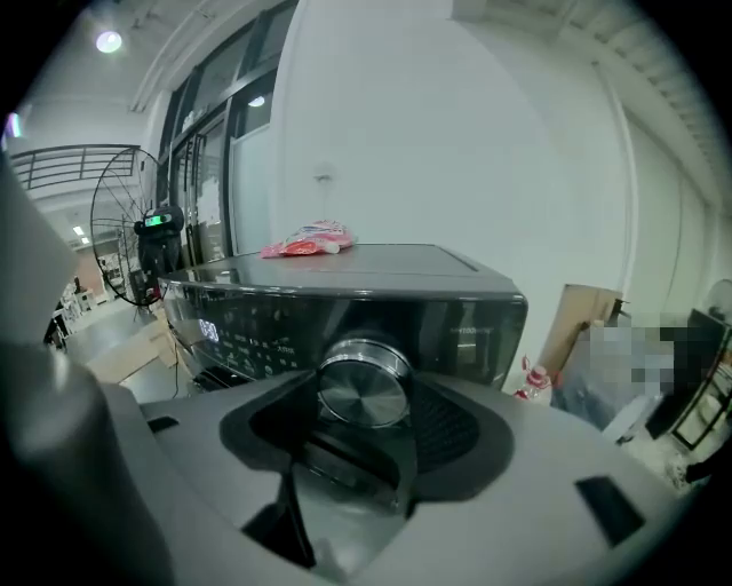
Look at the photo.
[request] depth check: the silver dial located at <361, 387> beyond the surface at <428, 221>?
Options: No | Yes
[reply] No
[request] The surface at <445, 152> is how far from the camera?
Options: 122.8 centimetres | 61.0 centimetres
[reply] 61.0 centimetres
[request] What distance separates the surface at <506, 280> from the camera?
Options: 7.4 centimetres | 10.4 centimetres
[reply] 10.4 centimetres
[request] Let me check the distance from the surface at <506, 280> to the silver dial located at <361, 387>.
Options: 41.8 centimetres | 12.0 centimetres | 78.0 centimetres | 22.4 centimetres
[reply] 12.0 centimetres
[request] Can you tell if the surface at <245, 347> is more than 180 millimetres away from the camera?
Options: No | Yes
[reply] No
